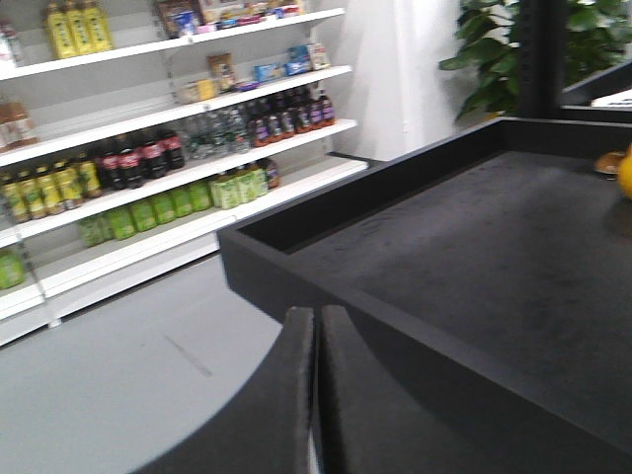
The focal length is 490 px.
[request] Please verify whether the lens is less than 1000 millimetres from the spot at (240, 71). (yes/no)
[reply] no
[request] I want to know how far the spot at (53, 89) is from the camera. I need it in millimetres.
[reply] 2279 millimetres or so.
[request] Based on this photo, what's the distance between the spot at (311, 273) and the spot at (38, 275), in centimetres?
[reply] Roughly 208.0 centimetres.
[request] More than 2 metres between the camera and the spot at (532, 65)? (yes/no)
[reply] no
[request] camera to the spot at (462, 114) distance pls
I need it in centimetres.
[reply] It's roughly 283.3 centimetres from the lens.
